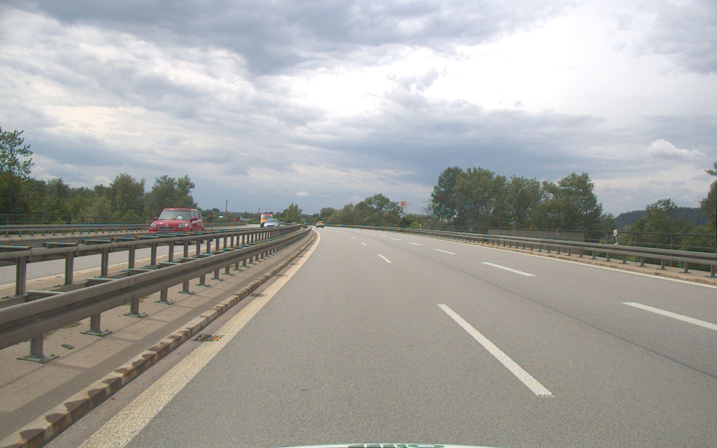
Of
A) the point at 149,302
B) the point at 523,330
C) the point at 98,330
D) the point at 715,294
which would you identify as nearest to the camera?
the point at 98,330

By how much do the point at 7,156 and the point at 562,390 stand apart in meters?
76.9

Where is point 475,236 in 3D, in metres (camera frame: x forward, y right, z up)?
(46.30, 8.51, -1.20)

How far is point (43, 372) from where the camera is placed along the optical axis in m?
5.31

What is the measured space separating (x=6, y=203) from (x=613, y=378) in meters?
75.0

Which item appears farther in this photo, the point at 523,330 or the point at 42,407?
the point at 523,330

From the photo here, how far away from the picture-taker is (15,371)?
517 cm

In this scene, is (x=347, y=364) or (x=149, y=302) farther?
(x=149, y=302)

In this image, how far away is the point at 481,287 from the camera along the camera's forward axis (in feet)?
46.3

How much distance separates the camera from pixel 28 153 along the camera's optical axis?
69066 mm

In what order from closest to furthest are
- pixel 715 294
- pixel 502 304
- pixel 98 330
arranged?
1. pixel 98 330
2. pixel 502 304
3. pixel 715 294

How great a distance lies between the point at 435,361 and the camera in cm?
654

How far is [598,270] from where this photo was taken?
1864 centimetres

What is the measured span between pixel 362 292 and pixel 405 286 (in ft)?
5.16

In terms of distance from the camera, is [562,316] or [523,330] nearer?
[523,330]

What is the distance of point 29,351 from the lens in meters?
5.78

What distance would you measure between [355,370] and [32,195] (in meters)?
75.2

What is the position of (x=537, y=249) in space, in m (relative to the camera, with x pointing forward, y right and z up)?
(31.25, 8.99, -1.44)

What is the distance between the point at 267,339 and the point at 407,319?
2.50 meters

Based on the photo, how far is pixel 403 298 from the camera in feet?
39.6

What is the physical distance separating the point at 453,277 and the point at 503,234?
21.8 meters

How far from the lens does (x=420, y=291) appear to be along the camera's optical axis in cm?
1328

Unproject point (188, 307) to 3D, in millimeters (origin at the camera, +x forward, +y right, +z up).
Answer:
(9442, -2757, -1292)
